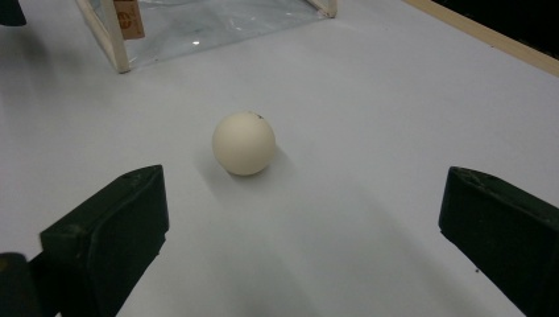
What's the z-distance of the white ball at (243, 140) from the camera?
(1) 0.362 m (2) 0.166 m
2
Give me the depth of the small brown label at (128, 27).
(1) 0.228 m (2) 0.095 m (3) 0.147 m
1
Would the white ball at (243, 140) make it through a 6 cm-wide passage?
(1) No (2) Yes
2
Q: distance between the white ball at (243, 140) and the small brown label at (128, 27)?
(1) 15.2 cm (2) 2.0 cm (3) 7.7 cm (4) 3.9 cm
1
